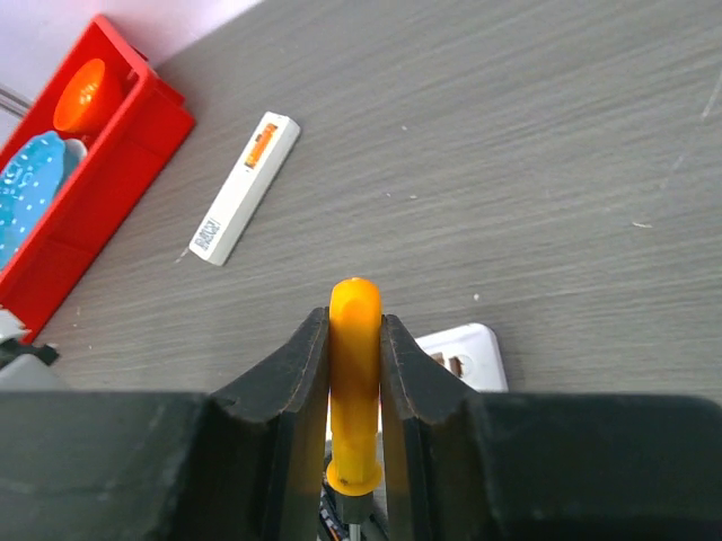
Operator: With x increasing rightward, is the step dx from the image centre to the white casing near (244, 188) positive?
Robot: No.
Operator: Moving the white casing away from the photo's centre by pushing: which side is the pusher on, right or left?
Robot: Right.
